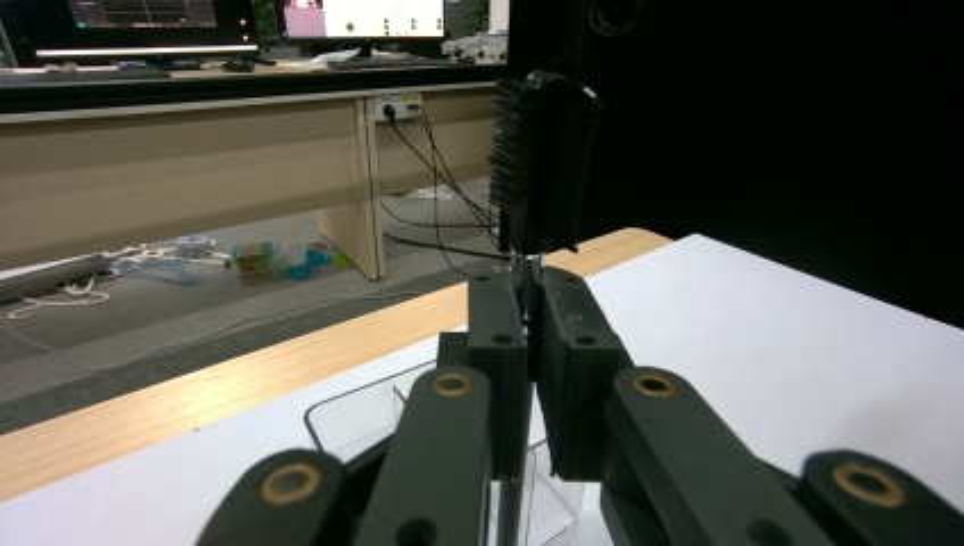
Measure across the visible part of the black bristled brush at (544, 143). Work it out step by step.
Physical span: about 3.6 cm
Edges: (531, 252), (553, 74)
Apparent span = sqrt((553 - 531)^2 + (252 - 74)^2) = 179 px
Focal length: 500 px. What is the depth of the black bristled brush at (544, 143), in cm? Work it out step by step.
Depth = focal length * physical span / apparent span = 500 * 3.6 / 179 = 10.1 cm
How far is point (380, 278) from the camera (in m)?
1.919
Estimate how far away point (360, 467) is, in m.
0.067
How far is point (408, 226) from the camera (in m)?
2.344
